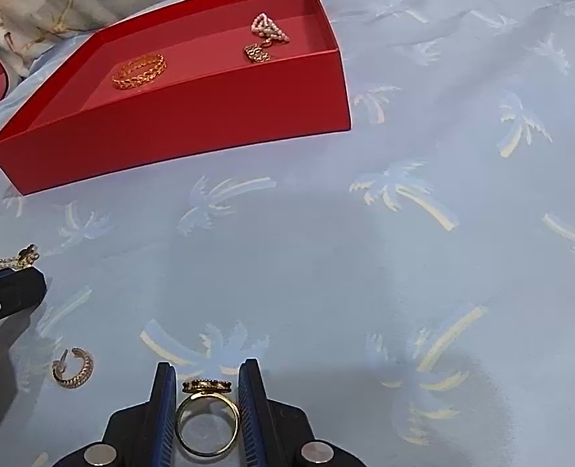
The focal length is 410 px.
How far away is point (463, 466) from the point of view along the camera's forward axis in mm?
100

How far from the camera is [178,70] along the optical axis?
0.35 meters

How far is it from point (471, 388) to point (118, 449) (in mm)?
106

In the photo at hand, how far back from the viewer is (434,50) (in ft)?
0.94

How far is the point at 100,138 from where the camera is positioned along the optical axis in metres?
0.23

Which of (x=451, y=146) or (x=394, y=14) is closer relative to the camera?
(x=451, y=146)

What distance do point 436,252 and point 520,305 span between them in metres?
0.04

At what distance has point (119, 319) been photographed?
0.531 feet

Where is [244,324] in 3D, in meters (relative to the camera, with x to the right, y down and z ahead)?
(-0.016, 0.034, 0.151)

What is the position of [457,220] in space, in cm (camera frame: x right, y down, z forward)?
(7.5, -0.7, 16.9)

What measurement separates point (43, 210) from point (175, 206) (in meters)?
0.11

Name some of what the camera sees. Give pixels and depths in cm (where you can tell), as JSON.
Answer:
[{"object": "gold ring", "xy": [206, 418]}, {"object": "tray", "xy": [178, 128], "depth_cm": 22.8}]

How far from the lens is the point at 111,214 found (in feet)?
0.71

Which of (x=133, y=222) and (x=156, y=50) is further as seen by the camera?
(x=156, y=50)

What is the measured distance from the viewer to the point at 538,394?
0.359 feet

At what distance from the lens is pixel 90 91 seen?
1.212ft

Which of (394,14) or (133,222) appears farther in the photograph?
(394,14)

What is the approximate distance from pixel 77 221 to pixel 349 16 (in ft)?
1.04
